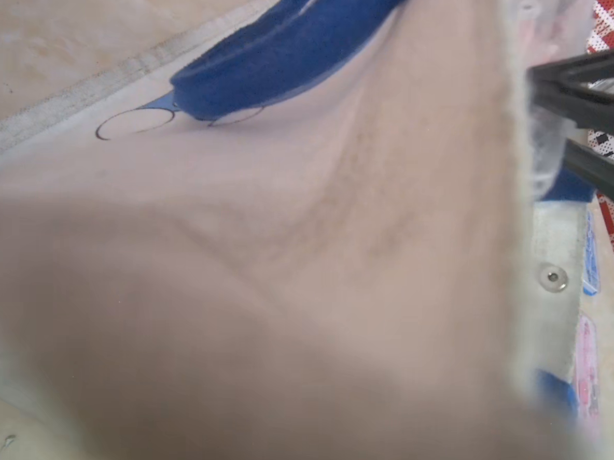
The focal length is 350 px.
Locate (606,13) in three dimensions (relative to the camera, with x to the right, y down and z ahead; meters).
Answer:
(0.545, -0.369, 0.517)

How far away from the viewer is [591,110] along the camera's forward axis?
0.351ft

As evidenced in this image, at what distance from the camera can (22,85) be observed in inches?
10.24

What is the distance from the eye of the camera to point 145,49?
30.3cm

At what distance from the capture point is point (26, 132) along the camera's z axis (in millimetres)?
254

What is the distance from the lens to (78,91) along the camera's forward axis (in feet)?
0.895

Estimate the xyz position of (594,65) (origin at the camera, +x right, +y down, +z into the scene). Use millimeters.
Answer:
(109, -58, 110)

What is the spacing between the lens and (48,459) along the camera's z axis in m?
0.220

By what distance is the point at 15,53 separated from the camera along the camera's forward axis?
264 mm

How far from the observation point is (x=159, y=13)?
0.319m

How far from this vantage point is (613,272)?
562 millimetres

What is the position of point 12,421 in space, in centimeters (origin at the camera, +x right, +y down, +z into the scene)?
(-14.6, 8.9, 21.9)
